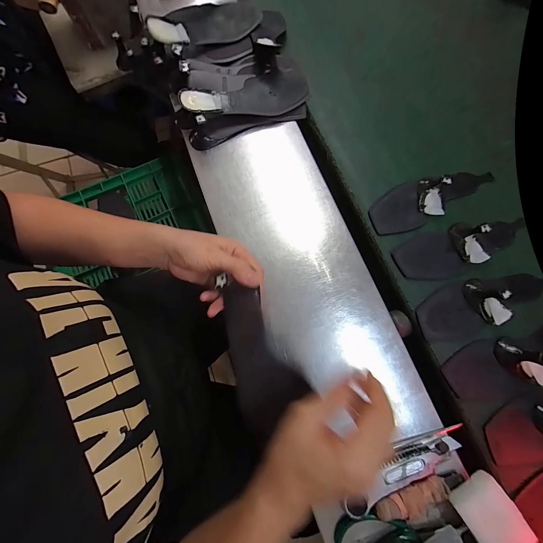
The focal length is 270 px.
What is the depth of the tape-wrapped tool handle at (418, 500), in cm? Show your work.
Endpoints: (381, 519), (464, 478)
Real size ≈ 11.0 cm
Size in the image = √((464 − 381)² + (519 − 478)²) = 93 px
Depth = focal length × real size ÷ size in the image = 270 × 11.0 ÷ 93 = 31.9 cm
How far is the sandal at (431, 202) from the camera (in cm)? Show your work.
Endpoints: (374, 229), (489, 172)
Real size ≈ 21.0 cm
Size in the image = √((489 − 374)² + (229 − 172)²) = 128 px
Depth = focal length × real size ÷ size in the image = 270 × 21.0 ÷ 128 = 44.3 cm
